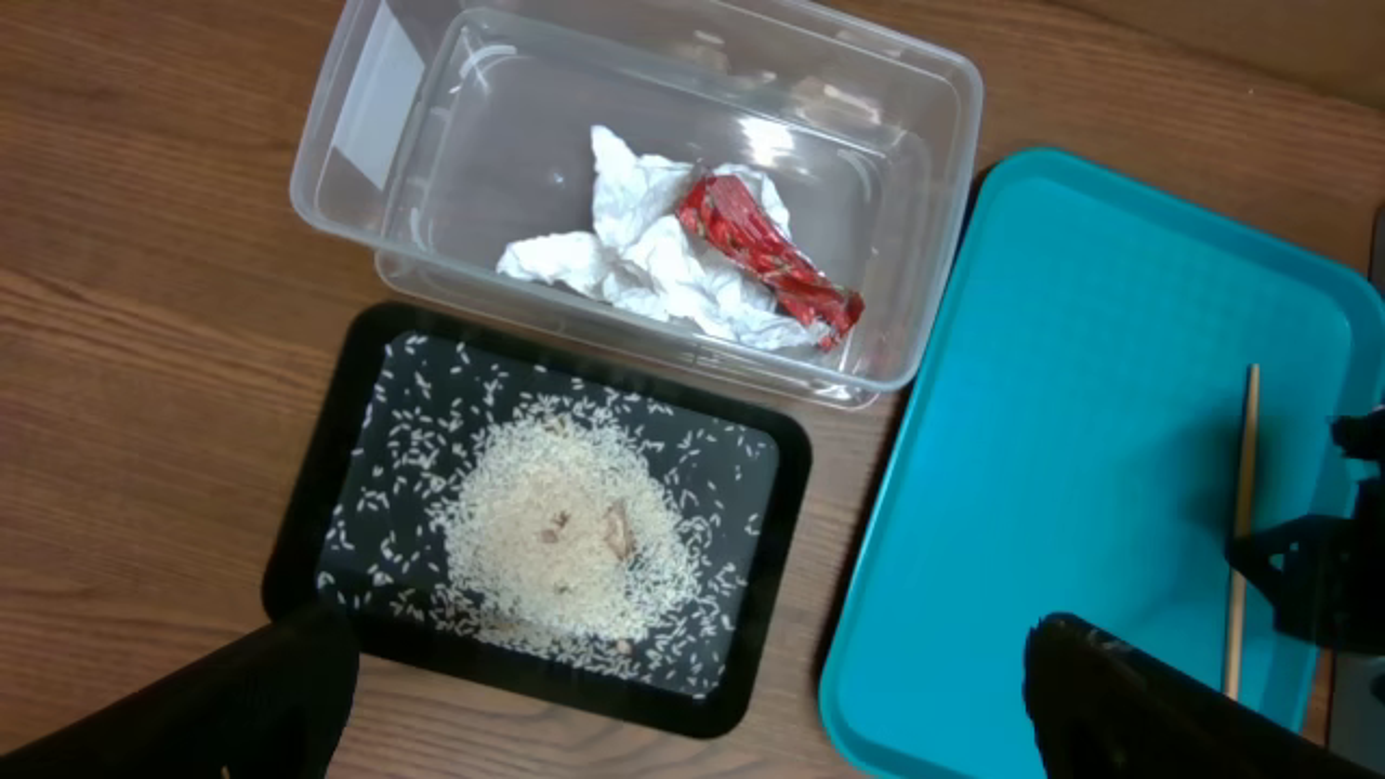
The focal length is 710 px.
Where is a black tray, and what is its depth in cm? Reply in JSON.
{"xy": [739, 455], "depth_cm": 43.7}
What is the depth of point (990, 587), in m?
0.446
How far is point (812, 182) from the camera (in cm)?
45.8
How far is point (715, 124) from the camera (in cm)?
45.4
